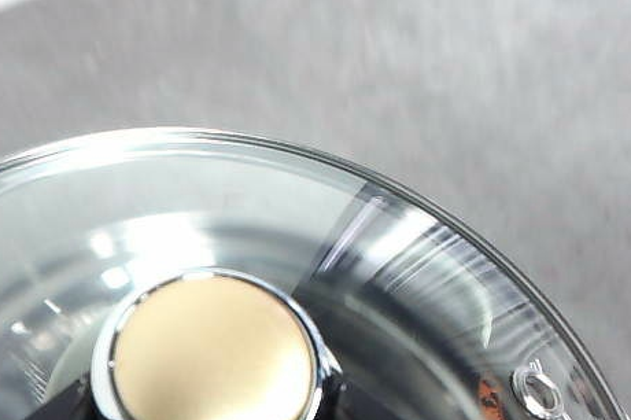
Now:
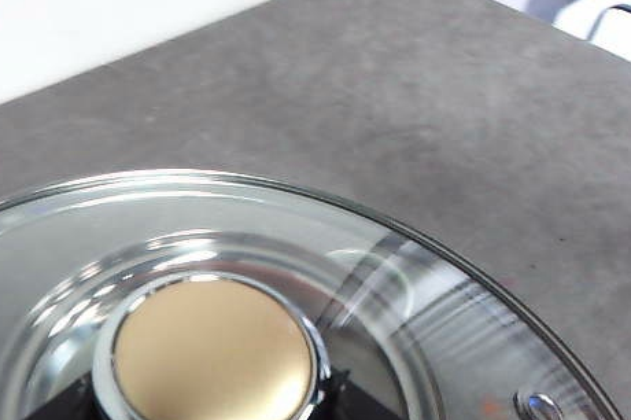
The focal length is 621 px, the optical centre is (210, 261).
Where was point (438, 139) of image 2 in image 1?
[448, 90]
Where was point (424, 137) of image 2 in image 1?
[431, 88]
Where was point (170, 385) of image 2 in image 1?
moved
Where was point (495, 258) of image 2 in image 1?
[533, 242]
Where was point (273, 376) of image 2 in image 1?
moved
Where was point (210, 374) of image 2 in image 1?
moved
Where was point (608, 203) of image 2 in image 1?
out of view
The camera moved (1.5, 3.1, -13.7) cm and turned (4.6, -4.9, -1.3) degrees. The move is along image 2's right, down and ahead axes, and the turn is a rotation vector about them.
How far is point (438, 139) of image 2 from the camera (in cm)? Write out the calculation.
Match in image 1: (448, 90)
Lens distortion: small
Corrected for the turn = (448, 90) rotated by (-4.6, 4.9, 1.3) degrees = (509, 143)
Disparity in x = 509 - 438 = 71 px
Pixels from centre = 509 - 210 = 299 px
Depth = (focal length * move right - pixels from centre * move ahead) / disparity = (621 * 1.5 - 299 * (-13.7)) / 71 = (931.5 - (-4096.3)) / 71 = 5027.8 / 71 = 70.8 cm
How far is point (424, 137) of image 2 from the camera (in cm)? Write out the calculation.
Match in image 1: (431, 88)
Lens distortion: small
Corrected for the turn = (431, 88) rotated by (-4.6, 4.9, 1.3) degrees = (491, 141)
Disparity in x = 491 - 424 = 67 px
Pixels from centre = 491 - 210 = 281 px
Depth = (focal length * move right - pixels from centre * move ahead) / disparity = (621 * 1.5 - 281 * (-13.7)) / 67 = (931.5 - (-3849.7)) / 67 = 4781.2 / 67 = 71.4 cm
